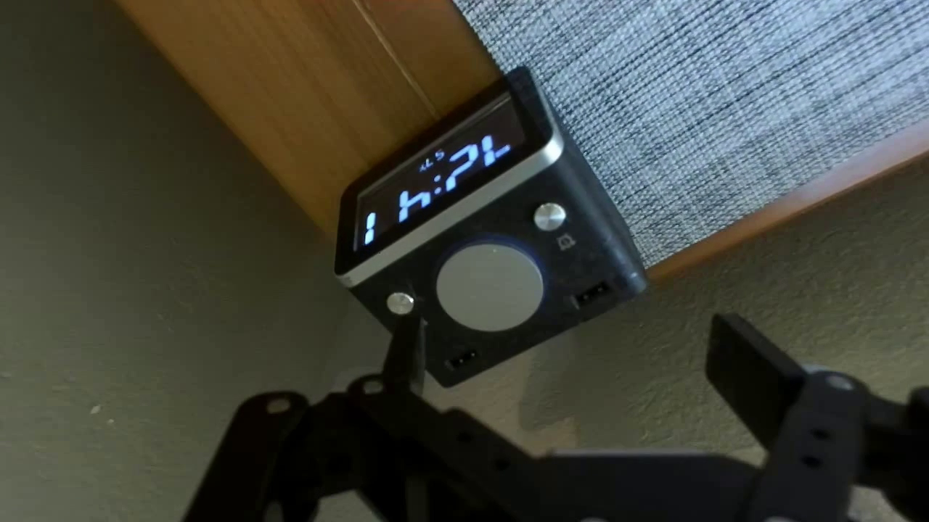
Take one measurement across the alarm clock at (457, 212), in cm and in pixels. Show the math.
Actual span ≈ 10.3 cm
Opposite edges: (411, 140), (541, 342)
Span in pixels = √((541 - 411)² + (342 - 140)²) = 240 px
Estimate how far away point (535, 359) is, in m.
0.385
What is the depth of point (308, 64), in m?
0.222
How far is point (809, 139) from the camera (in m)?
0.227
